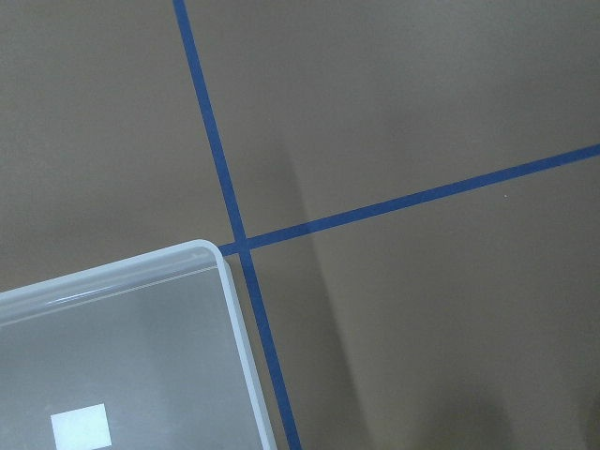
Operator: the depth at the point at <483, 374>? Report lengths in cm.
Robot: 38.3 centimetres
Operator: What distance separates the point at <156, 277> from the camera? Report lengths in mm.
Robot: 377 millimetres
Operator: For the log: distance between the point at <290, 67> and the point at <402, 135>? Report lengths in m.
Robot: 0.120 metres
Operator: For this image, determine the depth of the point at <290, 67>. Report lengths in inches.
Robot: 15.7 inches
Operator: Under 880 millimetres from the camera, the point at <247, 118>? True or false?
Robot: True
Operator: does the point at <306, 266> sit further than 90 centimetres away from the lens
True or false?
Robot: False
